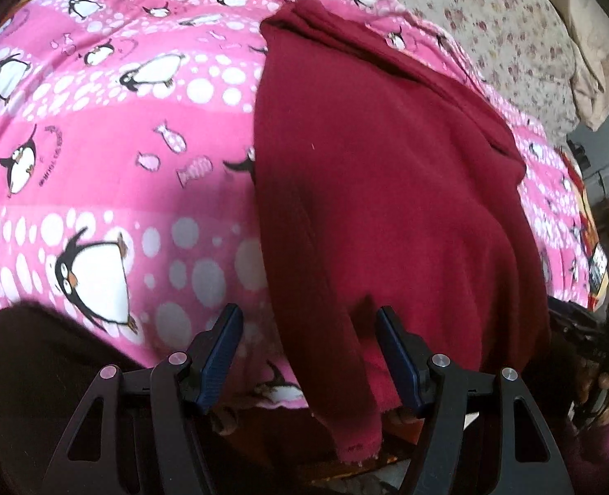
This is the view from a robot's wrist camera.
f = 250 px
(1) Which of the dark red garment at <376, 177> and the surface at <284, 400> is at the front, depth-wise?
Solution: The surface at <284, 400>
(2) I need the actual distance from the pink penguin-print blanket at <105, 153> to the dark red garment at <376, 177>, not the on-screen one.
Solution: 159 mm
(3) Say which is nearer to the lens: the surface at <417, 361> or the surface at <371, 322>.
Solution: The surface at <417, 361>
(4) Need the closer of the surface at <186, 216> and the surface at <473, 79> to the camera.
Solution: The surface at <186, 216>
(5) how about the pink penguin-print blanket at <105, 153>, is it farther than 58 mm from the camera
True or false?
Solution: True
